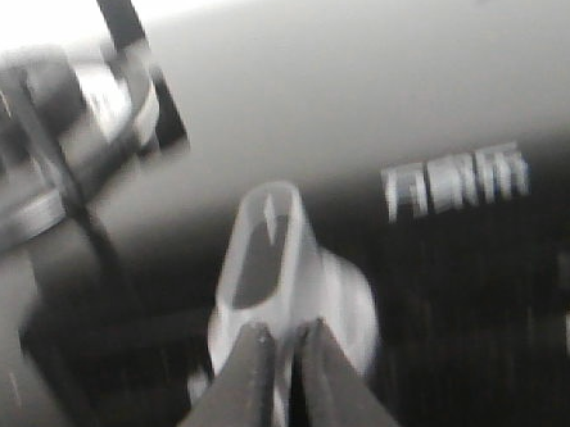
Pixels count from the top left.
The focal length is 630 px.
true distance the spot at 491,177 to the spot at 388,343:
3 inches
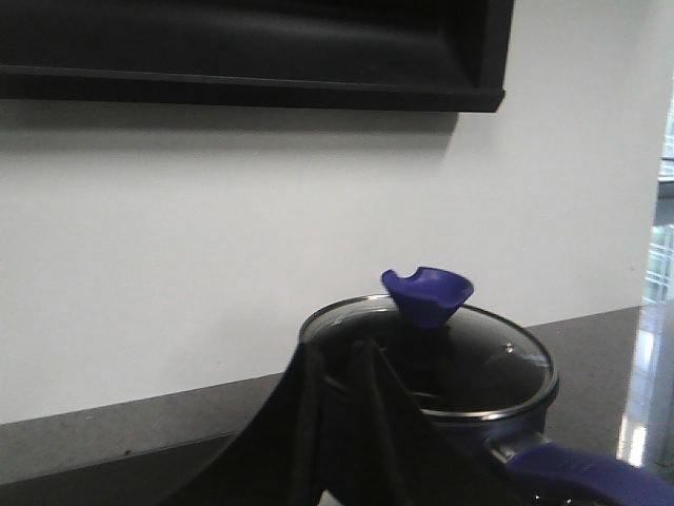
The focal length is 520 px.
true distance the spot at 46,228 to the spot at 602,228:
28 inches
